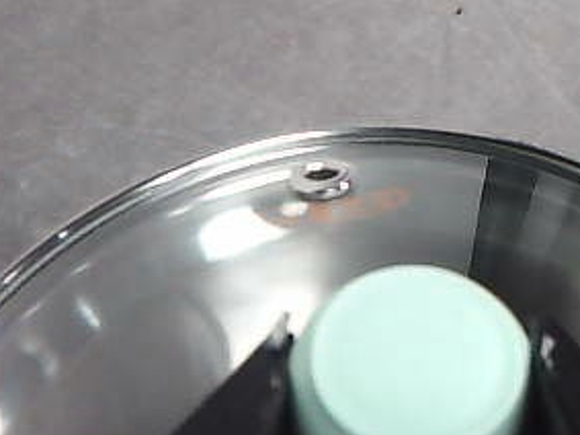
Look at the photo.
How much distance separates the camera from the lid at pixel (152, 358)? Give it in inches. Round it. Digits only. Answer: 7
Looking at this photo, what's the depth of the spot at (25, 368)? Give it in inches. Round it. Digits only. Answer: 7
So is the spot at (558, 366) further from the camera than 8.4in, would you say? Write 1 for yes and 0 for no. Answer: 0
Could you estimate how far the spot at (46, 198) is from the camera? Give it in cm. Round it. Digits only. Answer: 37
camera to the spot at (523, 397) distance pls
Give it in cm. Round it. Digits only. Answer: 11
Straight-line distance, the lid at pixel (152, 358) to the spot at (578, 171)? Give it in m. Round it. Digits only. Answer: 0.09
